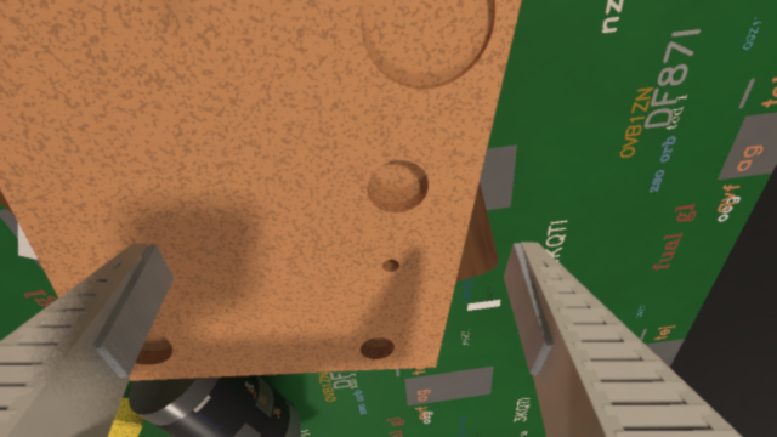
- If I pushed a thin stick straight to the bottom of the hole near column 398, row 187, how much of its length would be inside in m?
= 0.007
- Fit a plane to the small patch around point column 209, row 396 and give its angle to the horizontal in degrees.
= 50
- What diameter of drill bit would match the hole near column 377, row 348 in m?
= 0.018
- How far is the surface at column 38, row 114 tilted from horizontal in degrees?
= 0
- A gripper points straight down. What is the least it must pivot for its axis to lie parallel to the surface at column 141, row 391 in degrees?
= 0
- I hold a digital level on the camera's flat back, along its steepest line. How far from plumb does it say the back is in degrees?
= 53
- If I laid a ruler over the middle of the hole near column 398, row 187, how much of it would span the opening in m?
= 0.024
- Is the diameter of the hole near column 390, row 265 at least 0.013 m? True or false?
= False.
